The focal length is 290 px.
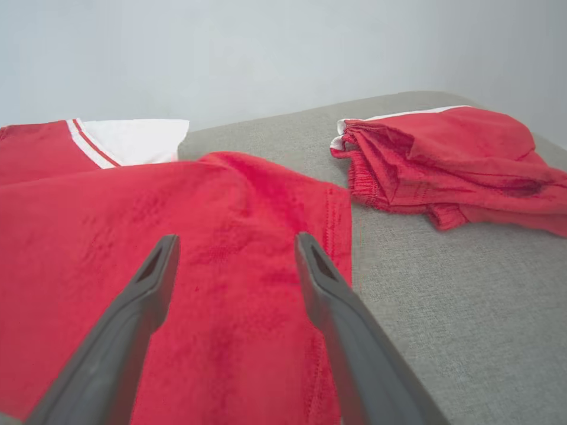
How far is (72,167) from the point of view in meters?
0.27

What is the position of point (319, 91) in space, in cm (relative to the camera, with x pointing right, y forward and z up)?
(6.8, 61.2, 24.3)

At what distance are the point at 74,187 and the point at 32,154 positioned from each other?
99 millimetres

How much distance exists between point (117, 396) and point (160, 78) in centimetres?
60.3

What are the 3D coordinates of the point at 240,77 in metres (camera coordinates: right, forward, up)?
(-0.085, 0.569, 0.260)

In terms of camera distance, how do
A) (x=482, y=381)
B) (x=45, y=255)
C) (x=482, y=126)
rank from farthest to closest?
(x=482, y=126), (x=45, y=255), (x=482, y=381)

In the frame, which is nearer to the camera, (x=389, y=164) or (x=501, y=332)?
(x=501, y=332)

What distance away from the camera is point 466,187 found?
204mm

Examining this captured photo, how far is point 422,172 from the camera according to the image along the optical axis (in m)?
0.21

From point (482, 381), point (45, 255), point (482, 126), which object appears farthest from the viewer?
point (482, 126)

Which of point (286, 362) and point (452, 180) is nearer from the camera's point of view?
point (286, 362)

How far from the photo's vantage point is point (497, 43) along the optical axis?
621mm

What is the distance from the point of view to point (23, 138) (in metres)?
0.28

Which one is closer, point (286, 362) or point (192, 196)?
point (286, 362)

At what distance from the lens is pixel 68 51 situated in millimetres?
484

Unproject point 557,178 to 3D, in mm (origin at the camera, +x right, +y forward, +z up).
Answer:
(172, 199, 21)

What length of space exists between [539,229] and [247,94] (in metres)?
0.51

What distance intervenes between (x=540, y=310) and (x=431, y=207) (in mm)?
88

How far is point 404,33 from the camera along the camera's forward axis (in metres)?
0.58

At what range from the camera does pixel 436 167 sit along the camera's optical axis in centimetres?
20.9

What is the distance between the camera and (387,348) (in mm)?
66

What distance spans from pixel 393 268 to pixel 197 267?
0.14m

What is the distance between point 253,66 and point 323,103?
16.3 centimetres
